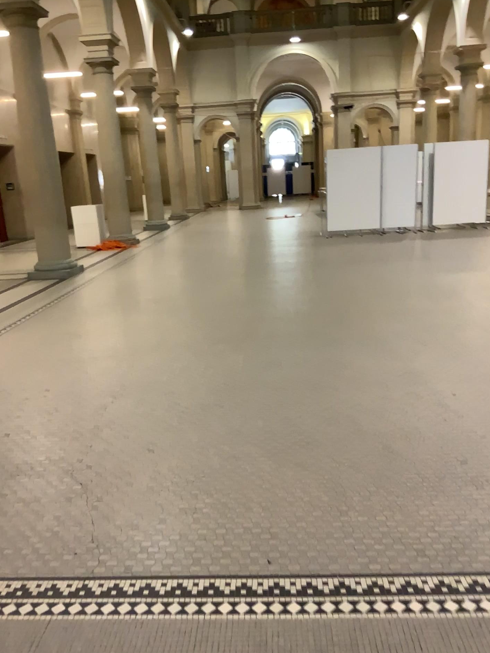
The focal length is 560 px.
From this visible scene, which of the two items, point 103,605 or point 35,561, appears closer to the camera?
point 103,605

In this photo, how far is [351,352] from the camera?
470cm

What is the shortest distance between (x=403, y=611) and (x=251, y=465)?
1185 mm

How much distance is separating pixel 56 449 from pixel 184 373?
1361 millimetres

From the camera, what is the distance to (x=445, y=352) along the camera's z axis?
4557 millimetres

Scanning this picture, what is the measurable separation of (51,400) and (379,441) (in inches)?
94.1

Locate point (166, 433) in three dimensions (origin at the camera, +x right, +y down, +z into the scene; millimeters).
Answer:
(-490, 666, 3463)

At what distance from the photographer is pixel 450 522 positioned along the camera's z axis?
245cm

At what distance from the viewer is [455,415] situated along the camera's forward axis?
3477 mm

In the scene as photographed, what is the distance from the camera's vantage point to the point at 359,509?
2576 mm

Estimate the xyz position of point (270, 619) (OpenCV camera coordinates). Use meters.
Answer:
(0.09, 1.02, 1.95)

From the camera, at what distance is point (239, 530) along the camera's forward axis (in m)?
2.48

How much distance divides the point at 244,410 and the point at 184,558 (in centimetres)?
151

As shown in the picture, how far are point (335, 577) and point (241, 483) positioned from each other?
0.82 m

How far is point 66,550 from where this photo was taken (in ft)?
7.88

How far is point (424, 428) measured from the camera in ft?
10.9

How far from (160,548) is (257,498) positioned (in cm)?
54

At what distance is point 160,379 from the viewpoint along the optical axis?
4408 mm

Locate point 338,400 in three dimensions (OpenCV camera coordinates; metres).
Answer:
(0.64, 0.50, 3.81)
